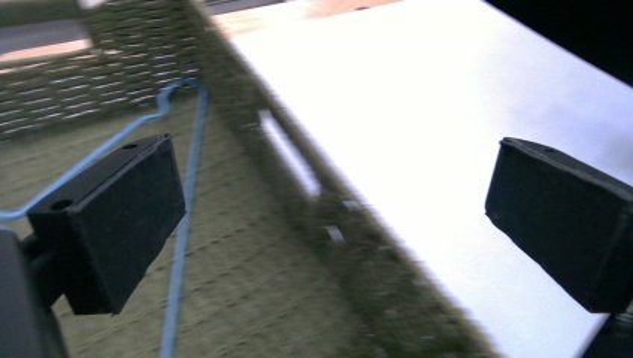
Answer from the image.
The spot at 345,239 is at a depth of 204 mm.
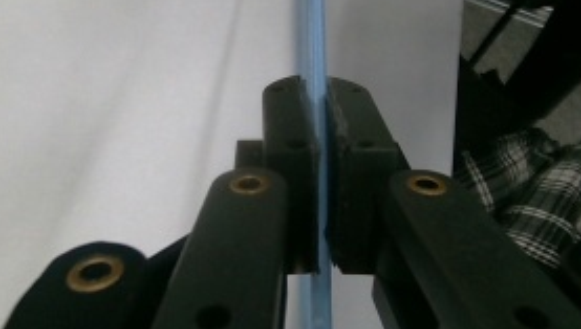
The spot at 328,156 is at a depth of 101 mm.
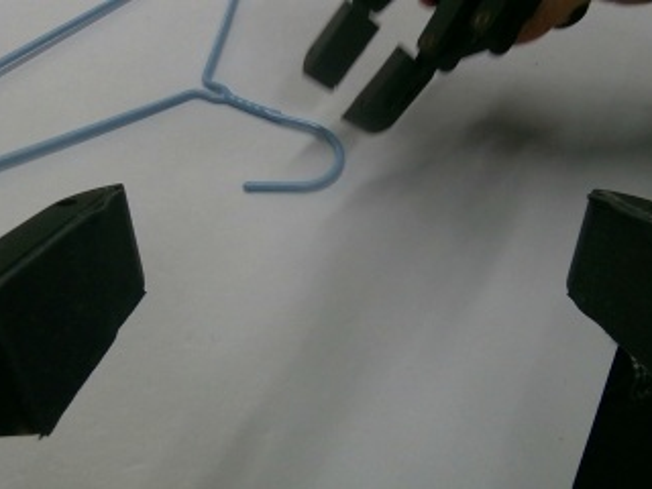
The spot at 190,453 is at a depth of 149 mm.
